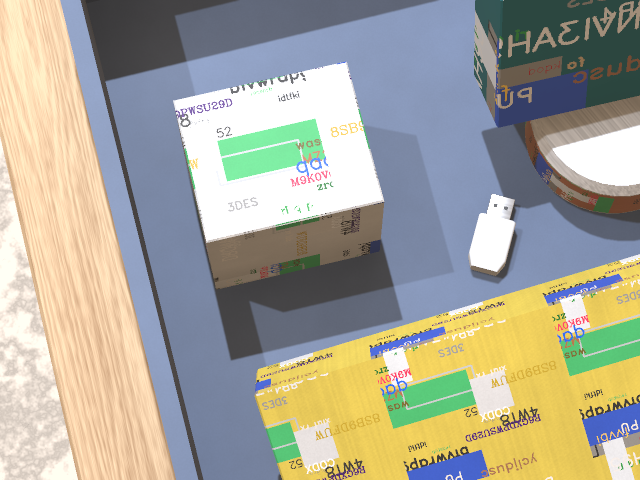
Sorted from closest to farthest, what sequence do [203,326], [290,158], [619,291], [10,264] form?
[619,291]
[290,158]
[203,326]
[10,264]

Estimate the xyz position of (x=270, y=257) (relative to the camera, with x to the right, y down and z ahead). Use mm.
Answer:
(-24, 8, 892)

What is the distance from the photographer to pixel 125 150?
944mm

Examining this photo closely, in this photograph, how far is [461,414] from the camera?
0.802 metres

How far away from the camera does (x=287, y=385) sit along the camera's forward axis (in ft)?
2.621

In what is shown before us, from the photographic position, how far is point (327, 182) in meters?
0.855

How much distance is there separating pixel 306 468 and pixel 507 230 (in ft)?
0.597

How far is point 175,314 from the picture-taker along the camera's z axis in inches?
36.15

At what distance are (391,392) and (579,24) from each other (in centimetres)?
19.2

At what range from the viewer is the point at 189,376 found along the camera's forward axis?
90.9cm

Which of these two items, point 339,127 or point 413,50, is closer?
point 339,127

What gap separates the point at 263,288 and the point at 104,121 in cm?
14.1

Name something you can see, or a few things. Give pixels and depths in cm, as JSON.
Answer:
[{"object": "box", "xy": [281, 174], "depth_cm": 85.6}]

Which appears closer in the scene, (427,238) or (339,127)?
(339,127)

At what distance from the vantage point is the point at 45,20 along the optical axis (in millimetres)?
969

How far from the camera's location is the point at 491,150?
0.943 m

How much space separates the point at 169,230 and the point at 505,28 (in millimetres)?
204

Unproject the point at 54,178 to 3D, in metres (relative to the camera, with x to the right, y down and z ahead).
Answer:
(-0.134, -0.031, 0.943)
